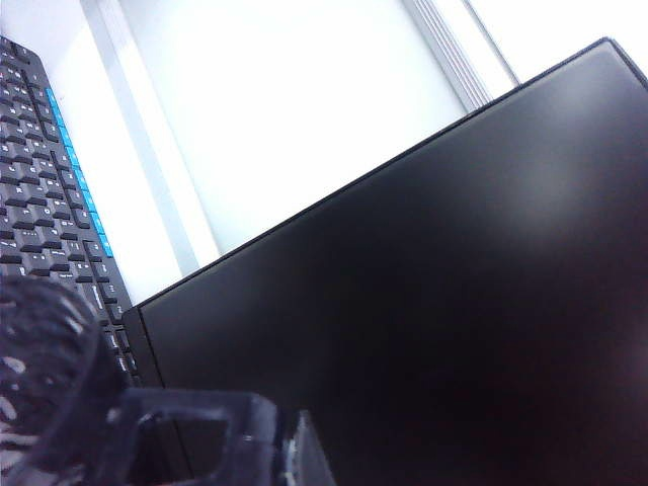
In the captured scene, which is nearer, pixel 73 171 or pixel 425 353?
pixel 425 353

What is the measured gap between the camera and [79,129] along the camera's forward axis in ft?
1.449

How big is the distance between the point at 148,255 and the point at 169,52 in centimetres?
19.2

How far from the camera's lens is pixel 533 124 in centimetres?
22.5

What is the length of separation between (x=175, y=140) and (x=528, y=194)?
31.7cm

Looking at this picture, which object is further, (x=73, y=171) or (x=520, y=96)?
(x=73, y=171)

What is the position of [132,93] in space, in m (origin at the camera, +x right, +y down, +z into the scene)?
(-0.185, -0.138, 0.433)

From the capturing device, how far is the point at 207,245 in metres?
0.397

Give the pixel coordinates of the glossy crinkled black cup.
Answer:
(41,389)

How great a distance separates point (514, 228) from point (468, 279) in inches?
1.30

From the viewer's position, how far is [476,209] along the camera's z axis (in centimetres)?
22.8

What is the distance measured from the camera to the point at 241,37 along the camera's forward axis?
0.411m

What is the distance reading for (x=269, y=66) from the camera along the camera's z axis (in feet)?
1.310

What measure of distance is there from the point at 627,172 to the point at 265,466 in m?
0.206

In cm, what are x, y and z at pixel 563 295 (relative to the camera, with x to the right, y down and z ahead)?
(10.6, 2.4, 21.0)

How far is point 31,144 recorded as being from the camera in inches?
15.01

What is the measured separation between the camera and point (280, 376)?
0.823 ft

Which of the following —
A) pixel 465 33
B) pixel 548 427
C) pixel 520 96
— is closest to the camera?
pixel 548 427
